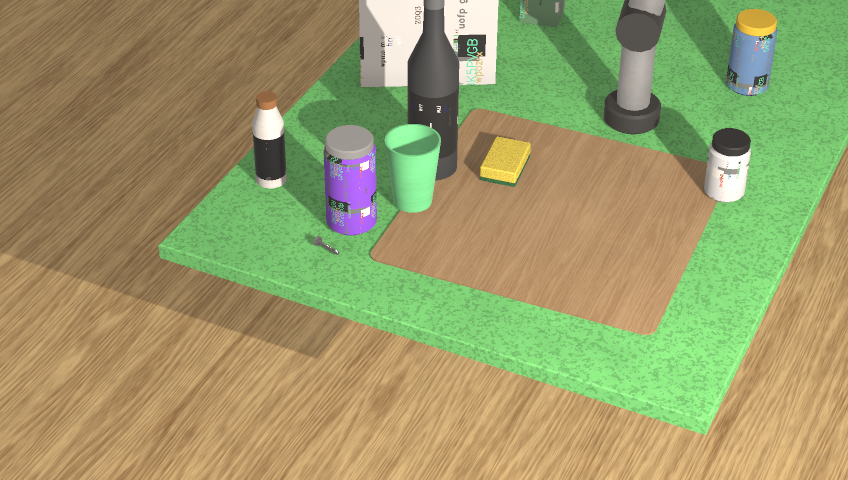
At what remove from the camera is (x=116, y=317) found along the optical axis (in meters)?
3.695

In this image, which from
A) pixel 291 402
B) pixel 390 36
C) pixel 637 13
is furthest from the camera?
pixel 291 402

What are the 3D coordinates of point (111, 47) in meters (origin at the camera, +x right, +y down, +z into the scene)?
(-0.842, -0.518, 4.556)

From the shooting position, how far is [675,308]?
2336mm

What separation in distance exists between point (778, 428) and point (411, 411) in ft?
2.453

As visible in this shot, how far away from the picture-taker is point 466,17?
2690mm

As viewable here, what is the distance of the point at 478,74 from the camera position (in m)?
2.758

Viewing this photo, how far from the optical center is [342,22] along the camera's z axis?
15.298 ft

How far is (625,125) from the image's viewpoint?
2650 mm

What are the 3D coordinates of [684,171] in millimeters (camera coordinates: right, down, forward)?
(398, -105, 2581)

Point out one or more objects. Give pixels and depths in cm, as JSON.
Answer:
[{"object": "jar", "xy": [350, 180], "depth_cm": 238.9}, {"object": "cup", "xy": [412, 165], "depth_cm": 243.1}]

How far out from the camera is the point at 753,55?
2.694 metres

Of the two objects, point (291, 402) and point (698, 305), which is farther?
point (291, 402)

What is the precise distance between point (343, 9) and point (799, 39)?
2.048 metres

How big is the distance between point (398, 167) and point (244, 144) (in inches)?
71.54

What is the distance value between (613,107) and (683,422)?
651 mm

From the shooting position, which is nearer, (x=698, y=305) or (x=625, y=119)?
(x=698, y=305)

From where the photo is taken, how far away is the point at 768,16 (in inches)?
106.17
